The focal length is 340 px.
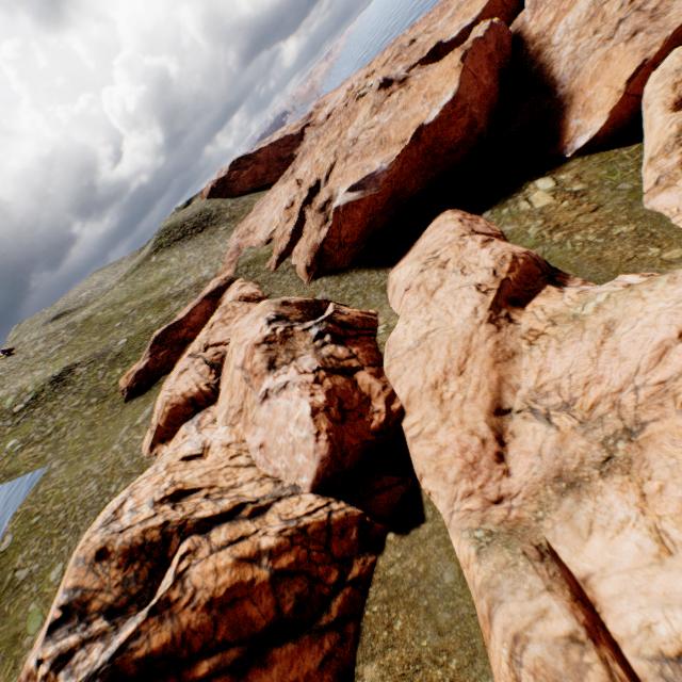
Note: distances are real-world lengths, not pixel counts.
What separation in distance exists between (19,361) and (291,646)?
59299 mm

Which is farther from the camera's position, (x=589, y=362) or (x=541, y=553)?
(x=589, y=362)

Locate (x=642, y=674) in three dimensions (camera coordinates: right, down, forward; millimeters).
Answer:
(8221, 9094, 9312)

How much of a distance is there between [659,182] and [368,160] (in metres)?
24.6

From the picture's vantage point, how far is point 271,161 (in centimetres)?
7062

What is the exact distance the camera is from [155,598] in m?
13.7

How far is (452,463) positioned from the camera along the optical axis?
15.8 meters

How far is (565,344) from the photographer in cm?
1605

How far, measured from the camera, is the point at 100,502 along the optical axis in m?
24.5

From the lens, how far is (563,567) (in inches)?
464

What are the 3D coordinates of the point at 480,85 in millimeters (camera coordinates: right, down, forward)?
(14375, -26382, 35250)

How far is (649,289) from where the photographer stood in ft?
46.1

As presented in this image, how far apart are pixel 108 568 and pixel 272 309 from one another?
1616 cm

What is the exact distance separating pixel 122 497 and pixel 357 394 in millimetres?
13165

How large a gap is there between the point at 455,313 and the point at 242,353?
14291 millimetres

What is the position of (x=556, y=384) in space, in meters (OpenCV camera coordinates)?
(9.73, 1.95, 15.38)

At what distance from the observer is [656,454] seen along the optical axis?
1145cm

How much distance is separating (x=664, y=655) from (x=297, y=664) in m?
11.3

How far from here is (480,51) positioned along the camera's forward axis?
3531cm

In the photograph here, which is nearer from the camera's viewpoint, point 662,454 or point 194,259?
point 662,454

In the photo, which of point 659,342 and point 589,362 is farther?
point 589,362

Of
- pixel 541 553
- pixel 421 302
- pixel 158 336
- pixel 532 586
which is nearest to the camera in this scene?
pixel 532 586

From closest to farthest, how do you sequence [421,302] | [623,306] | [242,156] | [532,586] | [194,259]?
[532,586]
[623,306]
[421,302]
[194,259]
[242,156]
